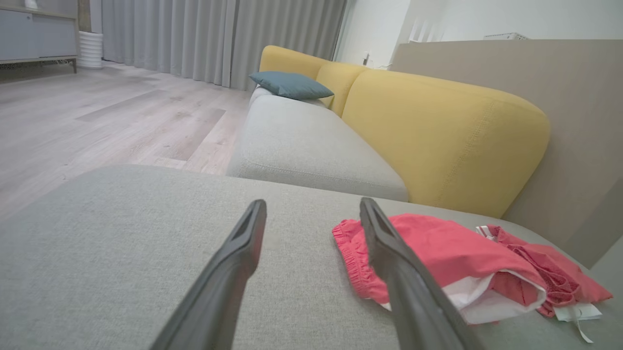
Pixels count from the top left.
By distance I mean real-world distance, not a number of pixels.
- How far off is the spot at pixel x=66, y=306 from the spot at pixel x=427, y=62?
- about 167.5 centimeters
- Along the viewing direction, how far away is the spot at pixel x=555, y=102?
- about 70.3 centimeters
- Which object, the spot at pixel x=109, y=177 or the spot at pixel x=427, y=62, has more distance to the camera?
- the spot at pixel x=427, y=62
